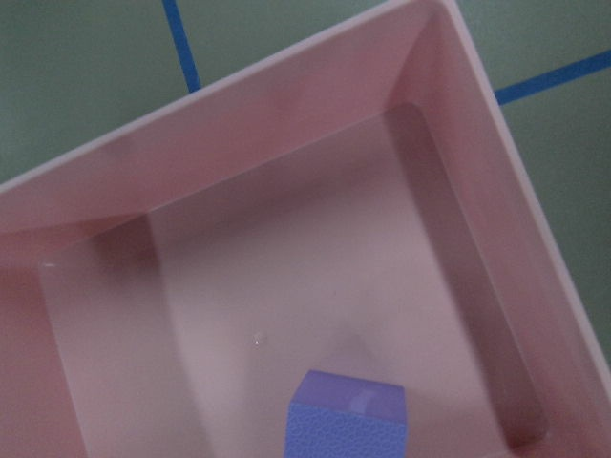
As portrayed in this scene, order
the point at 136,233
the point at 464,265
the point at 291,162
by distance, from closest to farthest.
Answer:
the point at 464,265
the point at 291,162
the point at 136,233

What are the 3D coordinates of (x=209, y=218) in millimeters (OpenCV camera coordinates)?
(-70, -7, 320)

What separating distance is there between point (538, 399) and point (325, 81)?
227 mm

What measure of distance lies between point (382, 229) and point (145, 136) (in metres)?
0.158

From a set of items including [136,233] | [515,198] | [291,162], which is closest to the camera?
[515,198]

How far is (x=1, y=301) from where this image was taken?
0.313m

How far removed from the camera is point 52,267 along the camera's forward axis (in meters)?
0.344

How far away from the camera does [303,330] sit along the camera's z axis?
0.985 ft

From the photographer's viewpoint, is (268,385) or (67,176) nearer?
(67,176)

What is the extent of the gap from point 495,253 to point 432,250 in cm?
4.6

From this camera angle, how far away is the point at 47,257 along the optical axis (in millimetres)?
342

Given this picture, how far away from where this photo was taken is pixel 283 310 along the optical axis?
0.304 meters

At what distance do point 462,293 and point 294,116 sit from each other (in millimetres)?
153

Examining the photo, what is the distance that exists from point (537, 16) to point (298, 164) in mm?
182

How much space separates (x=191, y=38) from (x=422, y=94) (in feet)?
0.597

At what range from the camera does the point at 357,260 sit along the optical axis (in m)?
0.296

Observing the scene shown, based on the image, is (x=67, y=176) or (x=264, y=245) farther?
(x=264, y=245)

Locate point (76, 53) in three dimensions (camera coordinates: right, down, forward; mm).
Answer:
(-185, -141, 355)

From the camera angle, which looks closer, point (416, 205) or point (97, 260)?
point (416, 205)

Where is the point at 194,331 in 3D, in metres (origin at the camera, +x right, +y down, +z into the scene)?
(-0.080, 0.075, 0.316)

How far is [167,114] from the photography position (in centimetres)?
20.3

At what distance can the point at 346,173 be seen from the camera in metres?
0.302

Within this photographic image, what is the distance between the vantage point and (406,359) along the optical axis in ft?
0.937
